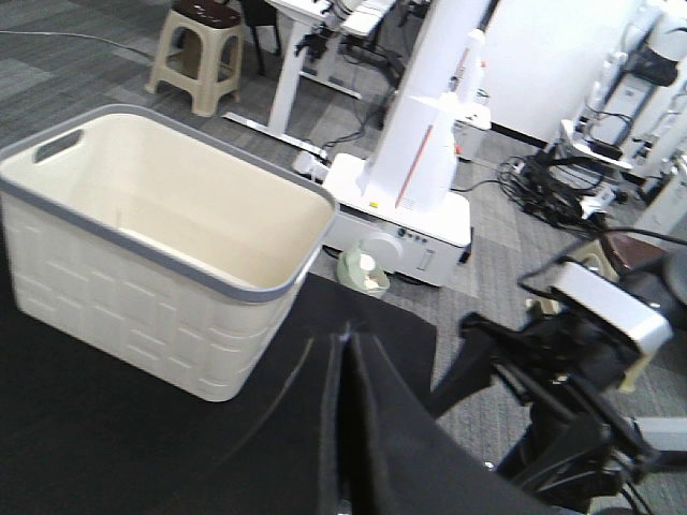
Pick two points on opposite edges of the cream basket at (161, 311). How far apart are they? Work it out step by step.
Physical size ≈ 31.5 cm
Edge pixels: (91, 346), (195, 130)
Size in pixels = sqrt((195 - 91)^2 + (346 - 130)^2) = 240 px
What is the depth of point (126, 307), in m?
0.60
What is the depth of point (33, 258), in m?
0.61
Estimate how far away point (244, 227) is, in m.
0.78
